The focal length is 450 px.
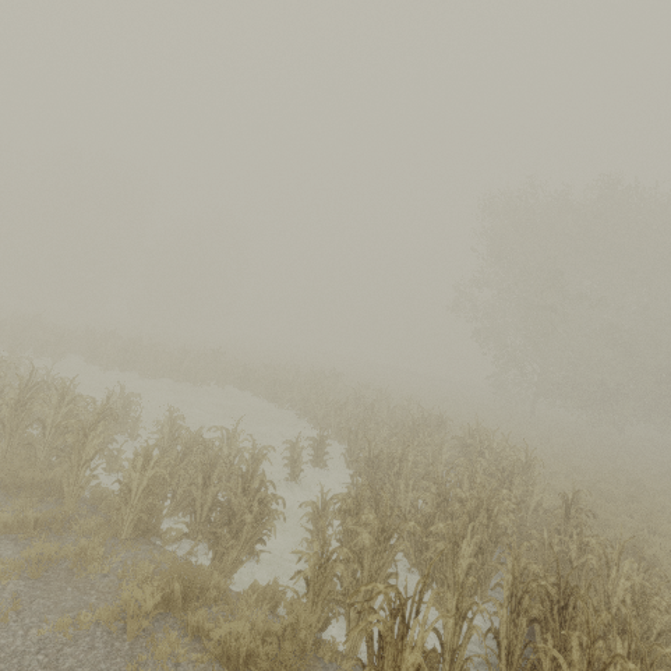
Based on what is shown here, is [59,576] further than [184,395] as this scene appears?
No

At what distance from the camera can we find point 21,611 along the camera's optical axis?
18.9ft

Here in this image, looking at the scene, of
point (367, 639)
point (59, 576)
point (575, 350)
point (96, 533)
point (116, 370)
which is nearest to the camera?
point (367, 639)

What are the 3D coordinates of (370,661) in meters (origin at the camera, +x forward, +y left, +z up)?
(4.58, -0.36, -3.12)

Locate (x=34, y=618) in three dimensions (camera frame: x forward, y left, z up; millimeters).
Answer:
(5688, 3403, -3191)

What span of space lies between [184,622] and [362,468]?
18.6 feet

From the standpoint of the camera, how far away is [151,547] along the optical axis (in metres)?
7.70

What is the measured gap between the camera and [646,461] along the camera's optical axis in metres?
22.8

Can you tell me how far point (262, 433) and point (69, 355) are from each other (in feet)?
50.0

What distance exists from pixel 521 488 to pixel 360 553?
15.1ft

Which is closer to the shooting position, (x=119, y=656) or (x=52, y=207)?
(x=119, y=656)

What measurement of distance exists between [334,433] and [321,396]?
3.03 meters

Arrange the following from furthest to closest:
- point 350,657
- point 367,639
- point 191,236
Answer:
1. point 191,236
2. point 350,657
3. point 367,639

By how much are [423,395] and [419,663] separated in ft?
106

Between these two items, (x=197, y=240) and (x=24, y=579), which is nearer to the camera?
(x=24, y=579)

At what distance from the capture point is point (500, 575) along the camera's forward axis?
9035 mm
